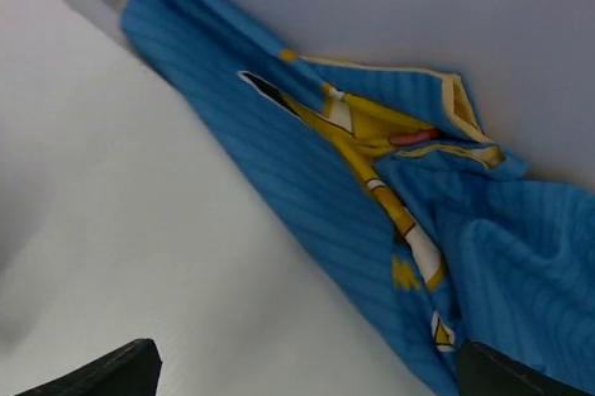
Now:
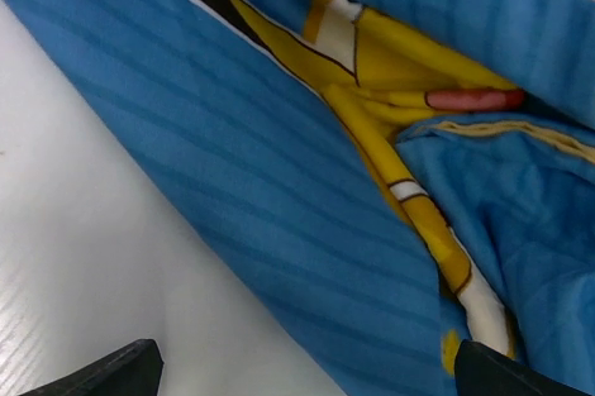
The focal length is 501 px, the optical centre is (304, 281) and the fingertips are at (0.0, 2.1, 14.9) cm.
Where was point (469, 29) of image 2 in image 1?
[388, 95]
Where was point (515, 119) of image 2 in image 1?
[433, 143]
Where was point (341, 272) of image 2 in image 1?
[340, 234]
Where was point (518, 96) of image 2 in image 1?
[434, 132]
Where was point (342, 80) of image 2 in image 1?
[344, 136]
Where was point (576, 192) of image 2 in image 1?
[475, 182]
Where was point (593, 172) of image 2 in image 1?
[472, 163]
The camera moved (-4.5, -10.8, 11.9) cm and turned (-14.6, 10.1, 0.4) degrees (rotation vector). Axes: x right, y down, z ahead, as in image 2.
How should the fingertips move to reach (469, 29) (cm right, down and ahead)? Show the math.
In image 1: (388, 95)
Lens distortion: small
With the camera's turn undone = (388, 95) rotated by (14.6, -10.1, -0.4) degrees = (302, -66)
Disparity in x = 302 - 469 = -167 px
Pixels from centre = 302 - 304 = -2 px
Depth = (focal length * move right - pixels from centre * move ahead) / disparity = (501 * (-4.5) - (-2) * 11.9) / (-167) = (-2254.5 - (-23.8)) / (-167) = -2230.7 / (-167) = 13.4 cm
Right of the camera = (x - centre x) * depth / focal length = (469 - 304) * 13.4 / 501 = 4.4 cm
Down from the camera = (y - centre y) * depth / focal length = (29 - 281) * 13.4 / 501 = -6.7 cm
From the fingertips = (right, down, depth) - fingertips = (4.4, -6.7, 13.4) - (0.0, 2.1, 14.9) = (4.4, -8.8, -1.5) cm
Between the fingers? no
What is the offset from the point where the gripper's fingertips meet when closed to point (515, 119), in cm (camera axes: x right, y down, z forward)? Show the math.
In image 1: (433, 143)
Lens distortion: small
With the camera's turn undone = (433, 143) rotated by (14.6, -10.1, -0.4) degrees = (349, -2)
Disparity in x = 349 - 515 = -166 px
Pixels from centre = 349 - 304 = 45 px
Depth = (focal length * move right - pixels from centre * move ahead) / disparity = (501 * (-4.5) - 45 * 11.9) / (-166) = (-2254.5 - 535.5) / (-166) = -2790 / (-166) = 16.8 cm
Right of the camera = (x - centre x) * depth / focal length = (515 - 304) * 16.8 / 501 = 7.1 cm
Down from the camera = (y - centre y) * depth / focal length = (119 - 281) * 16.8 / 501 = -5.4 cm
From the fingertips = (right, down, depth) - fingertips = (7.1, -5.4, 16.8) - (0.0, 2.1, 14.9) = (7.1, -7.5, 1.9) cm
Between the fingers? no
